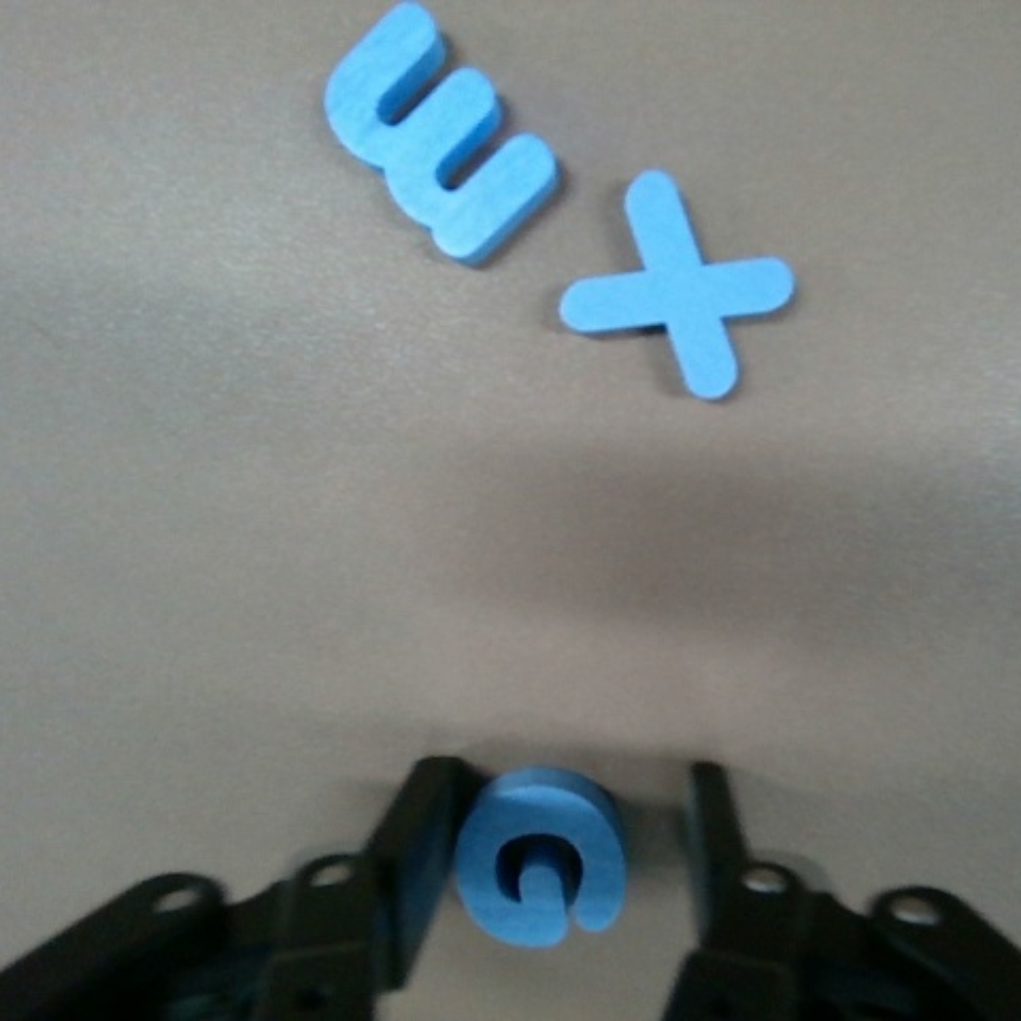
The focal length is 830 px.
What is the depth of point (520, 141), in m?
0.133
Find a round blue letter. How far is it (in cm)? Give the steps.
Location: (534, 856)
Edge pixels: (540, 771), (540, 947)
Size in the image = 947 - 771 = 176 px
Actual size ~ 3.3 cm
Depth = focal length * actual size / size in the image = 830 * 3.3 / 176 = 15.6 cm
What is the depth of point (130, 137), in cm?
13.9
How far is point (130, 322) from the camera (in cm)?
14.4
